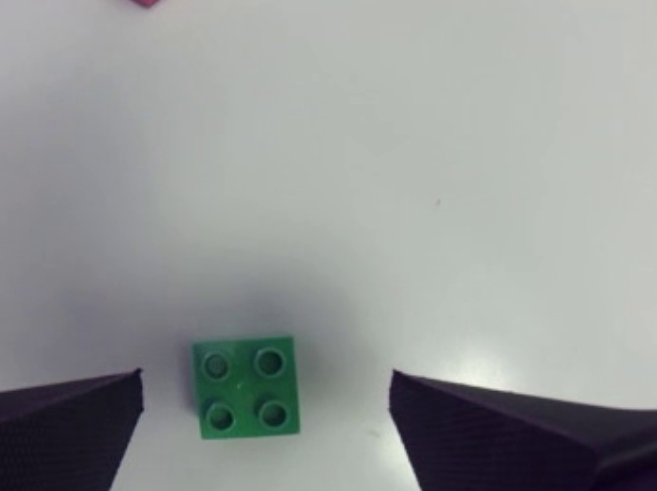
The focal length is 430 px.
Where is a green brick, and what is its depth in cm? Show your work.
Position in the image: (247, 389)
Edges: (194, 391), (296, 385)
Span in pixels = √((296 − 194)² + (391 − 385)²) = 102 px
Real span ≈ 3.2 cm
Depth = focal length × real span / span in pixels = 430 × 3.2 / 102 = 13.5 cm
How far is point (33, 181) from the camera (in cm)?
15.6
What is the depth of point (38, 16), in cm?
16.4
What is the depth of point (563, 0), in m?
0.163
